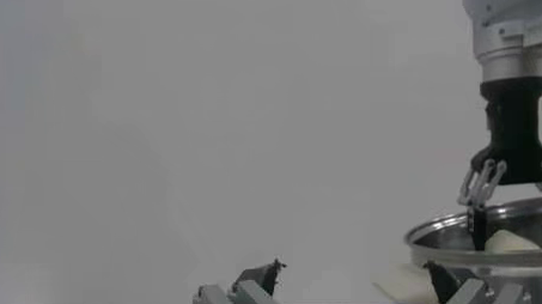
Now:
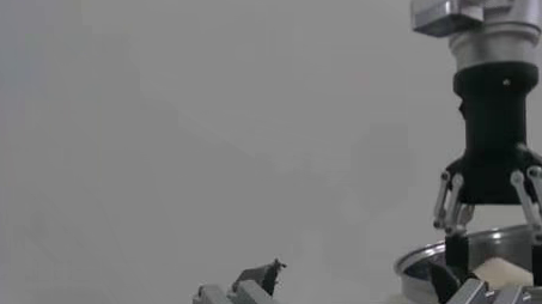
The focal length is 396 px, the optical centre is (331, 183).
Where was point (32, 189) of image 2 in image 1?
[52, 170]
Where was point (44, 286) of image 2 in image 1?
[68, 262]
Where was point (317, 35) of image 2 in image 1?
[324, 13]
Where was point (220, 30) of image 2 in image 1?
[228, 10]
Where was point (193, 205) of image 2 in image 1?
[206, 183]
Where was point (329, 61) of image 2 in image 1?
[336, 39]
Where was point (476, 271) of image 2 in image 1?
[488, 241]
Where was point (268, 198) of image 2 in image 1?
[279, 175]
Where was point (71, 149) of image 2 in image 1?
[87, 130]
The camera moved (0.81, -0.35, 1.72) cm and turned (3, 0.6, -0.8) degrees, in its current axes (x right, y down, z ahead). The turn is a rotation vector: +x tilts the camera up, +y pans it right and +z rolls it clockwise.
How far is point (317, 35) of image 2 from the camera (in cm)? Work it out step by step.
Match in image 1: (324, 13)
Lens distortion: small
Corrected for the turn = (324, 13) rotated by (-3, -0.6, 0.8) degrees = (322, 37)
Parallax in x = 322 − 317 = 5 px, too small to triangulate
Depth by eye ≈ 66.4 cm
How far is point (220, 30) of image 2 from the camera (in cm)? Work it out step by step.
Match in image 1: (228, 10)
Lens distortion: small
Corrected for the turn = (228, 10) rotated by (-3, -0.6, 0.8) degrees = (228, 32)
Parallax in x = 228 − 220 = 8 px, too small to triangulate
Depth by eye ≈ 64.0 cm
